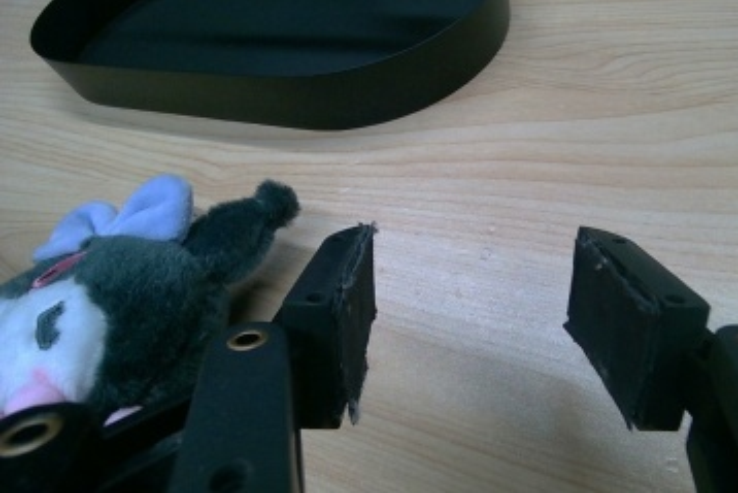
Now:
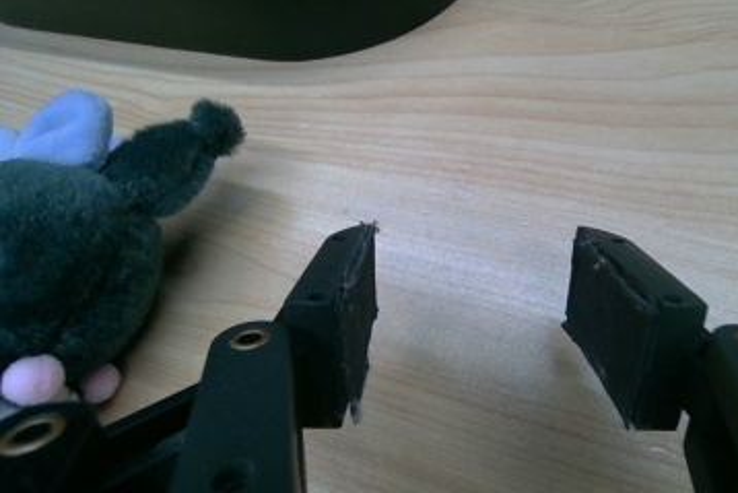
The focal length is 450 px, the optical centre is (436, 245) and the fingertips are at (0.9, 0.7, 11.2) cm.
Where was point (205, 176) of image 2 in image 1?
[267, 247]
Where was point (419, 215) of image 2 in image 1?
[449, 275]
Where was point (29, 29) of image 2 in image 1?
[111, 106]
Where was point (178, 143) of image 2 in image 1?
[247, 220]
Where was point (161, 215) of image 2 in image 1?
[231, 283]
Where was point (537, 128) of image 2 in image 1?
[557, 191]
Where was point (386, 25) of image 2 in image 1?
[417, 97]
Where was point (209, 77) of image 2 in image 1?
[261, 146]
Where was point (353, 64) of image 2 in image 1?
[389, 132]
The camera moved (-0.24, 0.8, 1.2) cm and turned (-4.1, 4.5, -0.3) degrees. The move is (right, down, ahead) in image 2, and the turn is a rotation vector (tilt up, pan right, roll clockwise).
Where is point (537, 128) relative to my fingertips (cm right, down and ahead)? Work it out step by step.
Match in image 1: (557, 191)
Lens distortion: small
With the camera's turn undone = (557, 191) rotated by (4.1, -4.5, 0.3) degrees = (521, 160)
Shift in y = 160 - 128 = 32 px
Pixels from centre = 160 - 245 = -85 px
Depth = (focal length * move down - pixels from centre * move ahead) / shift = (450 * 0.8 - (-85) * 1.2) / 32 = (360 - (-102)) / 32 = 462 / 32 = 14.4 cm
Right of the camera = (x - centre x) * depth / focal length = (537 - 436) * 14.4 / 450 = 3.2 cm
Down from the camera = (y - centre y) * depth / focal length = (128 - 245) * 14.4 / 450 = -3.7 cm
Offset = (right, down, depth) - fingertips = (3.2, -3.7, 14.4) - (0.9, 0.7, 11.2) = (2.3, -4.4, 3.2) cm
If I closed now, would that point be between the fingertips? no
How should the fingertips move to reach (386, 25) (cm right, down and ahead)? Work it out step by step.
Match in image 1: (417, 97)
Lens distortion: small
With the camera's turn undone = (417, 97) rotated by (4.1, -4.5, 0.3) degrees = (381, 59)
Shift in y = 59 - 25 = 34 px
Pixels from centre = 59 - 245 = -186 px
Depth = (focal length * move down - pixels from centre * move ahead) / shift = (450 * 0.8 - (-186) * 1.2) / 34 = (360 - (-223.2)) / 34 = 583.2 / 34 = 17.2 cm
Right of the camera = (x - centre x) * depth / focal length = (386 - 436) * 17.2 / 450 = -1.9 cm
Down from the camera = (y - centre y) * depth / focal length = (25 - 245) * 17.2 / 450 = -8.4 cm
Offset = (right, down, depth) - fingertips = (-1.9, -8.4, 17.2) - (0.9, 0.7, 11.2) = (-2.8, -9.1, 6.0) cm
If I closed now, would that point be between the fingertips? no
